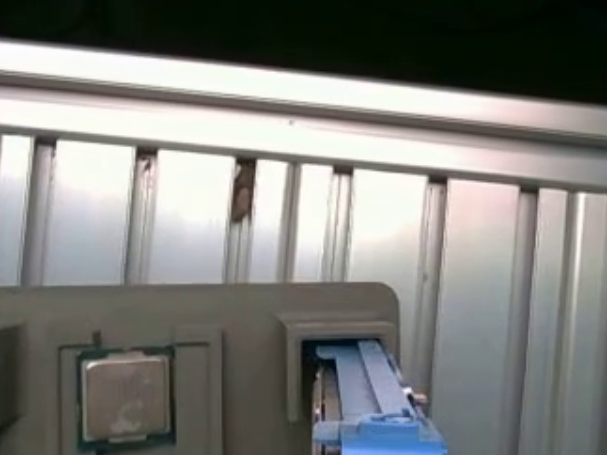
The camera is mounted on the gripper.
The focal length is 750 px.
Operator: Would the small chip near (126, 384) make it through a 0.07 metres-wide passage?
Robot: Yes
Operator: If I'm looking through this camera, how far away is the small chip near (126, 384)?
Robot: 27.8 centimetres
